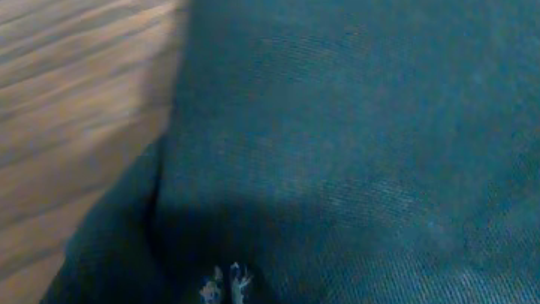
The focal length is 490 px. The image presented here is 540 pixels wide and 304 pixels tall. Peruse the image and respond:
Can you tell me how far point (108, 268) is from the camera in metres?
0.102

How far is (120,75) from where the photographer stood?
4.61 inches

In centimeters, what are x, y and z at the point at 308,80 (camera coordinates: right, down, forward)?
(1.0, -1.9, 12.6)

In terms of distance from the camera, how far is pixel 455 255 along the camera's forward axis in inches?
4.96

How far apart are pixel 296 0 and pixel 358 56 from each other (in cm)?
2.2

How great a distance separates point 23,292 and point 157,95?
53mm

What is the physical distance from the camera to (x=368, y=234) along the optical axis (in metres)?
0.121

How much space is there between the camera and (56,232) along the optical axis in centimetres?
10.4

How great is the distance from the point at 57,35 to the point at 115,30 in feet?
0.048

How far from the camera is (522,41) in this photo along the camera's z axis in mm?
145

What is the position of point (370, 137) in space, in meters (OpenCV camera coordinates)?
(0.025, -0.004, 0.127)

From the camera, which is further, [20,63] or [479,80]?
[479,80]

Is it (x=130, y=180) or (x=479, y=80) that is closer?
(x=130, y=180)

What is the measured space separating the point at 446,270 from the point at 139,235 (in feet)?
0.243

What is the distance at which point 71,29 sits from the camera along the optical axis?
119 mm

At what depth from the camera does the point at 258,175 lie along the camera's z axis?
0.382 ft

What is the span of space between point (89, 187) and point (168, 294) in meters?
0.029

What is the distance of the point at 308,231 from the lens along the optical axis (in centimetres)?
11.7

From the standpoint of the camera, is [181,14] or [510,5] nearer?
[181,14]

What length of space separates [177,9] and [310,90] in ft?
0.135

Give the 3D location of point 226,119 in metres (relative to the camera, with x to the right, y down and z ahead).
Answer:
(-0.011, -0.008, 0.119)
